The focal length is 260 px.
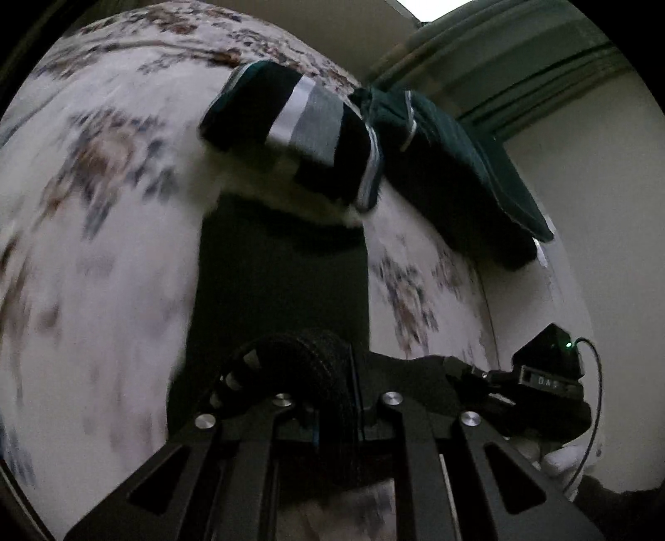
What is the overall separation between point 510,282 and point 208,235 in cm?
114.3

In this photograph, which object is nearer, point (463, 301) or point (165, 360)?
point (165, 360)

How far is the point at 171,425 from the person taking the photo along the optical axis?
6.73 inches

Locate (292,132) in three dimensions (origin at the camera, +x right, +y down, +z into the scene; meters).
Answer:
(-0.053, -0.199, 0.292)

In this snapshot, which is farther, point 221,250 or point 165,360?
point 221,250

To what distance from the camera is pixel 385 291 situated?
49.0cm

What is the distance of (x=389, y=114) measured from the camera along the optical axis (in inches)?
22.56

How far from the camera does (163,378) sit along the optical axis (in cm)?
18.6

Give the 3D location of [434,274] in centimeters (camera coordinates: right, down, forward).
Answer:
(27.8, -2.5, 66.6)

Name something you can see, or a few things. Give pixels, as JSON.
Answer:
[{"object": "flowered bedspread", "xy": [104, 208]}, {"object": "dark green garment", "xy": [283, 283]}]

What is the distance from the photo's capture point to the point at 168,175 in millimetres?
258

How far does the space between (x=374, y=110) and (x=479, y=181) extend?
1.194 feet

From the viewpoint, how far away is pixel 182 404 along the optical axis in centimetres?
18.7

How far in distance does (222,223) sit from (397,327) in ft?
1.178

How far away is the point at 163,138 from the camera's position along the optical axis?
0.857 ft

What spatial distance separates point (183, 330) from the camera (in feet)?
0.721

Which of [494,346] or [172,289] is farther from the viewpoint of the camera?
[494,346]

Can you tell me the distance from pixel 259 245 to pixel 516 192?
860mm
